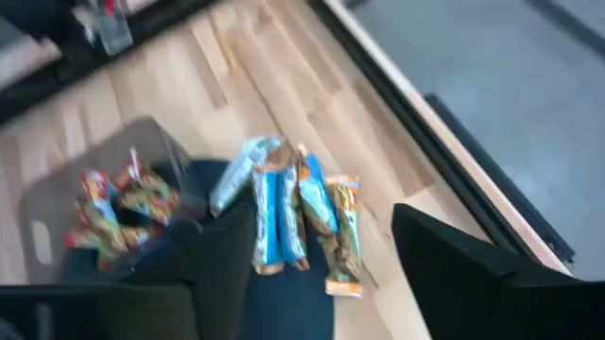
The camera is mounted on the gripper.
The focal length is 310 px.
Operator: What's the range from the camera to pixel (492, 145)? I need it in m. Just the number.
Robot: 1.176
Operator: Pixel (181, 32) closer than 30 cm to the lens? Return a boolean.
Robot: False
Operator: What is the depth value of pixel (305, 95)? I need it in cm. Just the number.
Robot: 43.2
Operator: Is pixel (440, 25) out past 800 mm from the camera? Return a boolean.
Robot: True
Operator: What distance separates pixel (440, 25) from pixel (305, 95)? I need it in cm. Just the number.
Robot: 129.9
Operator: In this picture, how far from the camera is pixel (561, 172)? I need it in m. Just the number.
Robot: 1.094
